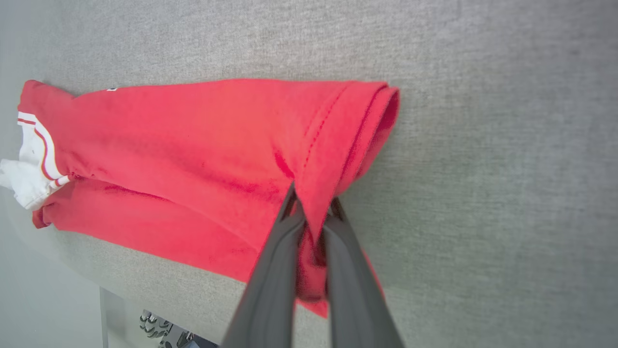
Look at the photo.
Prompt: Work out how far pixel column 428, row 267 is from the camera's viewpoint. (in centimeters)
Response: 12.3

Prompt: Estimate the camera's range to the garment at column 193, row 145. (in centimeters)
Response: 17.3

Prompt: How far does pixel column 147, row 79 lie from the point of view of this shot, in centimeters?
Response: 19.4

Prompt: As seen in the photo, which lies farther from the camera: pixel column 400, row 209 or pixel column 61, row 81?
Response: pixel column 61, row 81

Prompt: How far away from the viewer does pixel column 114, row 38 sit, in centimeters?
Response: 21.4

Prompt: Tell me the distance from the viewpoint to pixel column 107, row 316. (in centimeters)
Response: 79.4

Prompt: How far from the camera would you say pixel column 496, row 280 is, in centimeters?
Response: 11.2

Prompt: Using depth, how far is pixel column 147, row 79 from the garment at column 193, row 145, in centimeters?
Response: 7.9

